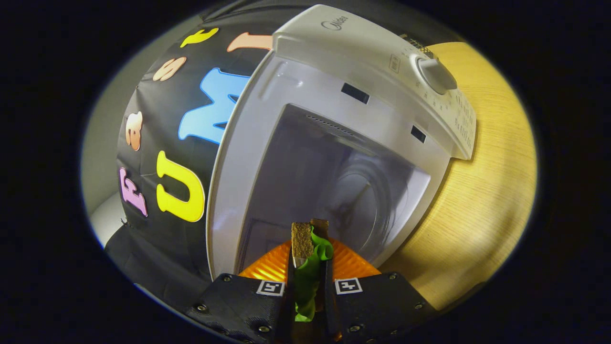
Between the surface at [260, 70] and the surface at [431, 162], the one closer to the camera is the surface at [260, 70].
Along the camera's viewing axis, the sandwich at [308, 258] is 9.5 cm out.
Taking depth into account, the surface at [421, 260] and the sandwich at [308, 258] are 15.6 cm apart.
